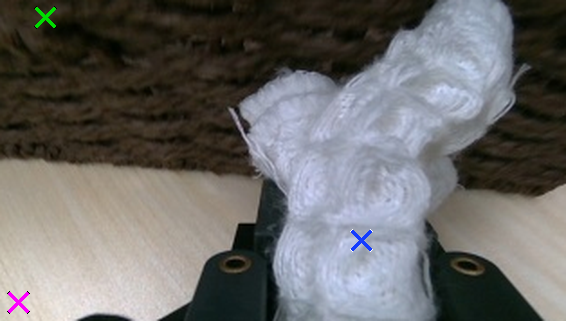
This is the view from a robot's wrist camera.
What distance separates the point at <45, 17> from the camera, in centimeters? About 7.5 cm.
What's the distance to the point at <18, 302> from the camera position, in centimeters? About 12.5 cm.
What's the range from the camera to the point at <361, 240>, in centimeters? About 6.2 cm.
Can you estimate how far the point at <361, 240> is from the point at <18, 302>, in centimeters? About 12.1 cm.
